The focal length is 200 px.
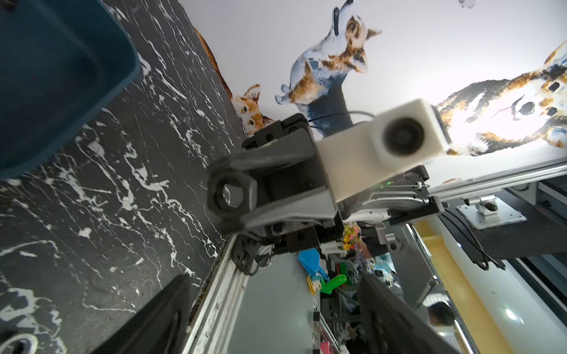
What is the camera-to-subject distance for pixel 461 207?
0.64m

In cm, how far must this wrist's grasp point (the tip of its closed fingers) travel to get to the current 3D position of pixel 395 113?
12.0

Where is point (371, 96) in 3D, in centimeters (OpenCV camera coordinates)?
(27.3, -21.0, 57.7)

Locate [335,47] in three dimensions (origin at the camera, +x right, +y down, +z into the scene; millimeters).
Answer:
(159, -320, 541)

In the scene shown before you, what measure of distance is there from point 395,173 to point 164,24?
1.782 ft

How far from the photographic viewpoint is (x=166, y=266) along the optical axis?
0.965 ft

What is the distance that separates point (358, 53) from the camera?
53.7 cm

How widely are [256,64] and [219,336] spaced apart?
624 millimetres

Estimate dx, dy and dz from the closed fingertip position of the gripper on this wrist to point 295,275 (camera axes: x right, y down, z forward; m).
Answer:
(0.063, 0.284, 0.596)

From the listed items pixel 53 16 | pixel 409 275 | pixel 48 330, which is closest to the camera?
pixel 48 330

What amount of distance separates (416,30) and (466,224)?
549 mm

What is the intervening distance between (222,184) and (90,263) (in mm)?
233

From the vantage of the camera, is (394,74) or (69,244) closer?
(69,244)

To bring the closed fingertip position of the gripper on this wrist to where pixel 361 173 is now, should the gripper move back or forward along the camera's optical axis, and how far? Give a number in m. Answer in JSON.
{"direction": "forward", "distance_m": 0.059}

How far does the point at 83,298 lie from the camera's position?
20.5 centimetres

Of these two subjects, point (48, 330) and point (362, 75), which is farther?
point (362, 75)

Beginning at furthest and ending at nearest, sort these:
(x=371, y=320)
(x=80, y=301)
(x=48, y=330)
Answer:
(x=80, y=301) > (x=48, y=330) > (x=371, y=320)

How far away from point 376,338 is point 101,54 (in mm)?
426

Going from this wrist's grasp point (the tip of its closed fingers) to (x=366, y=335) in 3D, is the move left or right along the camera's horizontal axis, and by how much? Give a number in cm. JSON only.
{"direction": "right", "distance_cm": 4.1}

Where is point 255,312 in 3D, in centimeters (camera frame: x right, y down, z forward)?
(-4.9, 29.1, 44.1)

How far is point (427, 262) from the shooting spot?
65.9 cm

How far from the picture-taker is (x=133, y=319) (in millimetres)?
67

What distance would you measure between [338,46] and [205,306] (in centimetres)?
63.7

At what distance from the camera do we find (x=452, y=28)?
0.47 metres

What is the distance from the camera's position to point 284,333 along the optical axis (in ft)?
1.72

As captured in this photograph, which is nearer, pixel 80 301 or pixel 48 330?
pixel 48 330

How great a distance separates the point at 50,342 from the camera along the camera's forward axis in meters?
0.18
